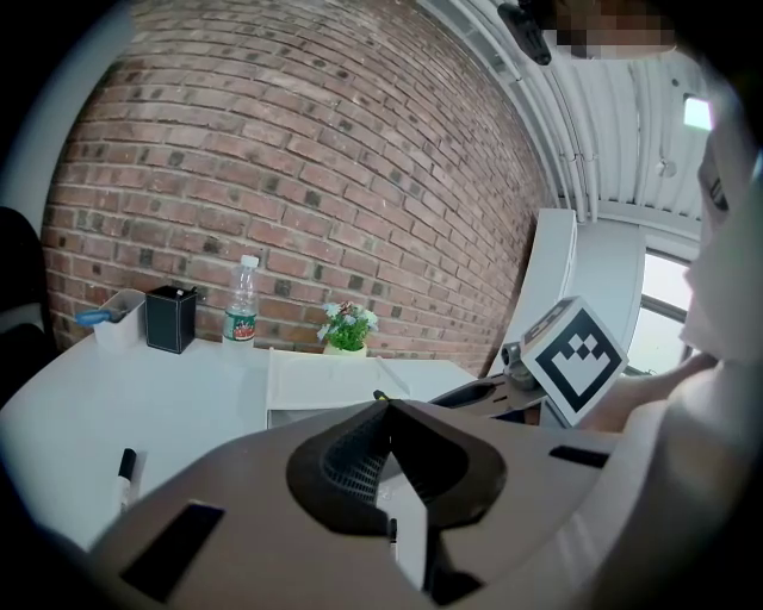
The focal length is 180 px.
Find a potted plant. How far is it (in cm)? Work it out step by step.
Pixel: (351, 323)
Edges: (321, 326), (370, 331)
Size in pixels = √((370 - 321)² + (331 - 326)²) = 49 px
True size ≈ 11.6 cm
Distance = focal length × true size / size in pixels = 180 × 11.6 / 49 = 42.6 cm
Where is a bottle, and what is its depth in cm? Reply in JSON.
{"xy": [242, 307], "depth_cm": 29.2}
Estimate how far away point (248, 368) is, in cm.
32.1
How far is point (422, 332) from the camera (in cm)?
73.5
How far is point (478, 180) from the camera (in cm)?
66.6
